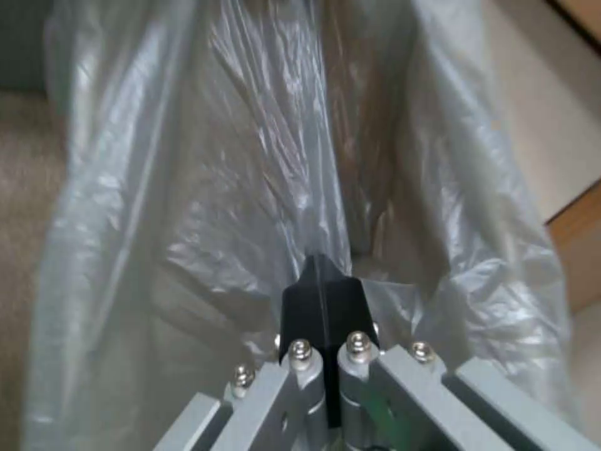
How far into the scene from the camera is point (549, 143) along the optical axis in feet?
0.595

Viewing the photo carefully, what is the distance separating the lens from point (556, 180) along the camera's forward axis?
180 mm

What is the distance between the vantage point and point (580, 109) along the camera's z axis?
0.168m

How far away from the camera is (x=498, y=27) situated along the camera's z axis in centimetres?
20.1

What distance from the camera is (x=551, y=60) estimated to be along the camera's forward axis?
0.581 feet

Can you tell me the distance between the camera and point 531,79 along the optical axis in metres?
0.186
